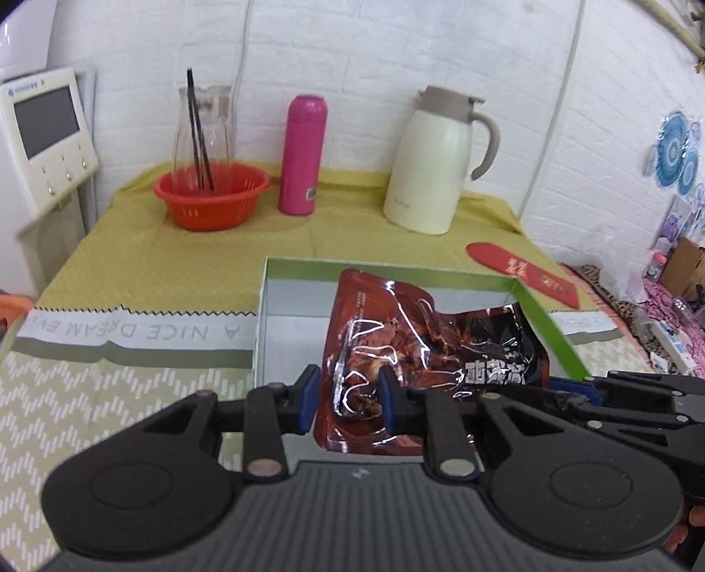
How far back from the lens is the surface at (522, 257)? No need to be exact.
I'd estimate 59 centimeters.

Is there a green-rimmed open box in this image?
Yes.

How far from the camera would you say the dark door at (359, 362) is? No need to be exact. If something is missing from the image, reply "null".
null

